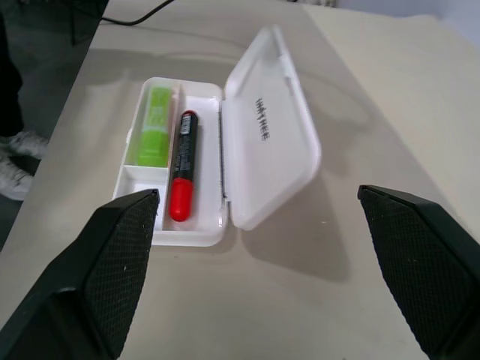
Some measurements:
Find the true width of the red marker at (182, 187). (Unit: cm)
approx. 1.6 centimetres

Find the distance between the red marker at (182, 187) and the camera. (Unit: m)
approx. 0.237 metres

